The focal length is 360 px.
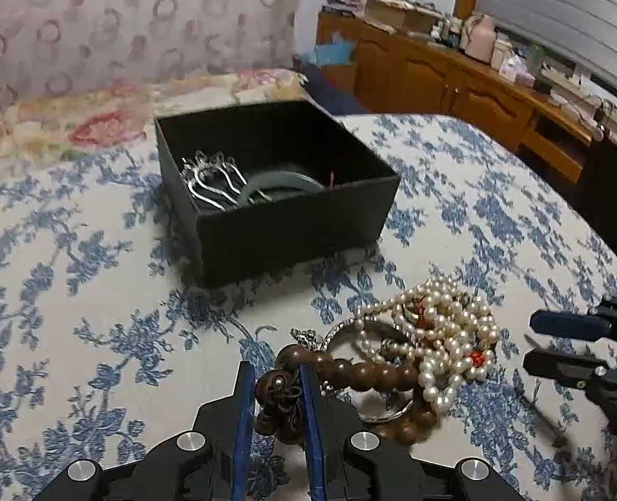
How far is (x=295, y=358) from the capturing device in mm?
125

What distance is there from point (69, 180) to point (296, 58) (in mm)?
2000

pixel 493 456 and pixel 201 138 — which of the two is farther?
pixel 201 138

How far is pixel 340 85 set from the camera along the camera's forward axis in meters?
1.831

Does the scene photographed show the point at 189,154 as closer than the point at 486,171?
Yes

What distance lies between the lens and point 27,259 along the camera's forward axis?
195 mm

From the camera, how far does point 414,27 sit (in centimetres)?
152.2

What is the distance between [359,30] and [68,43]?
158.1cm

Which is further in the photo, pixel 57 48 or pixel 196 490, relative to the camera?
pixel 57 48

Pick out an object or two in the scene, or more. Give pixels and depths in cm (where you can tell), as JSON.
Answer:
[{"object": "silver comb", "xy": [228, 186], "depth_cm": 27.2}, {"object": "black box", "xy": [279, 189]}]

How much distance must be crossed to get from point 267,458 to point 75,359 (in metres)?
0.114

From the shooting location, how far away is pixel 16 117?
88.1 centimetres

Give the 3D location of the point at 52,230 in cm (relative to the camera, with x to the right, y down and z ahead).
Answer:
(-18.9, -1.9, 21.8)

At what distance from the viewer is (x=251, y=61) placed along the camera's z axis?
1.979m

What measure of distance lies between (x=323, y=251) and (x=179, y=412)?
5.15 inches

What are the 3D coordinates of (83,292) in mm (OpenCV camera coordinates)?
(-136, 23, 187)

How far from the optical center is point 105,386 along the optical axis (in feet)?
0.491

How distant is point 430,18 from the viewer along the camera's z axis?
151.1 cm
